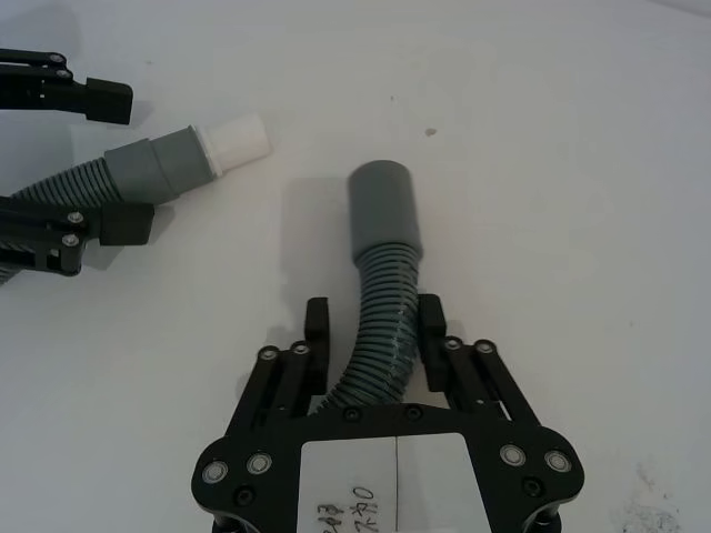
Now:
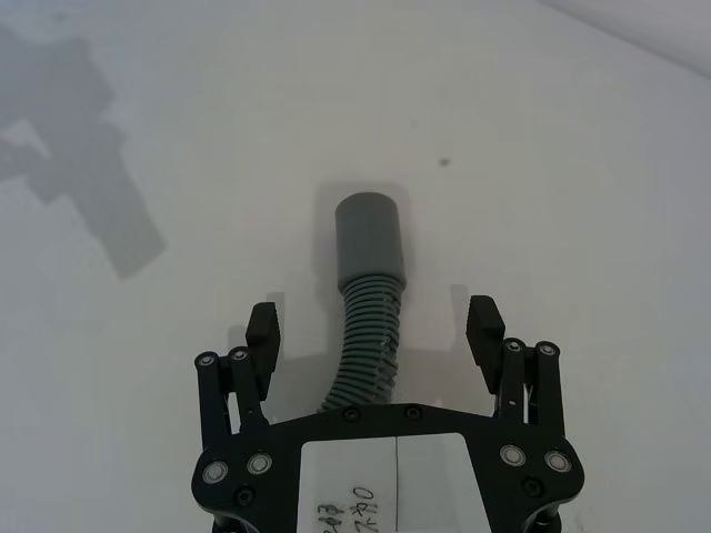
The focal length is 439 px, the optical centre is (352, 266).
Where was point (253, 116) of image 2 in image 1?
[223, 88]
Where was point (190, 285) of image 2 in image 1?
[185, 282]
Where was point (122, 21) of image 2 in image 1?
out of view
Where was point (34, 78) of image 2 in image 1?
out of view
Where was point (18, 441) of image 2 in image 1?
[17, 483]
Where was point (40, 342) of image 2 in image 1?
[24, 369]
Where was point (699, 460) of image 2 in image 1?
out of view
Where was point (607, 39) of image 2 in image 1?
out of view
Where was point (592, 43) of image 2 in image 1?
out of view
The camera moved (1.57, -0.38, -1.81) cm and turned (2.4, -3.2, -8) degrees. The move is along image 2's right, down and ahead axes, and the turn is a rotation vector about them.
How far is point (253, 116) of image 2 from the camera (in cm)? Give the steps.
Same point in image 1: (223, 88)
Lens distortion: small
With the camera's turn undone = (223, 88) rotated by (-2.4, 3.2, 8) degrees = (275, 97)
Disparity in x = 275 - 253 = 22 px
Pixels from centre = 275 - 352 = -77 px
Depth = (focal length × move right - pixels from centre × move ahead) / disparity = (439 × 1.57 - (-77) × (-1.81)) / 22 = (689.23 - 139.37) / 22 = 549.86 / 22 = 25.0 cm
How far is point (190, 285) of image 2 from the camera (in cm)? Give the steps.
Same point in image 1: (185, 282)
Lens distortion: small
With the camera's turn undone = (185, 282) rotated by (-2.4, 3.2, 8) degrees = (210, 279)
Disparity in x = 210 - 190 = 20 px
Pixels from centre = 210 - 352 = -142 px
Depth = (focal length × move right - pixels from centre × move ahead) / disparity = (439 × 1.57 - (-142) × (-1.81)) / 20 = (689.23 - 257.02) / 20 = 432.21 / 20 = 21.6 cm
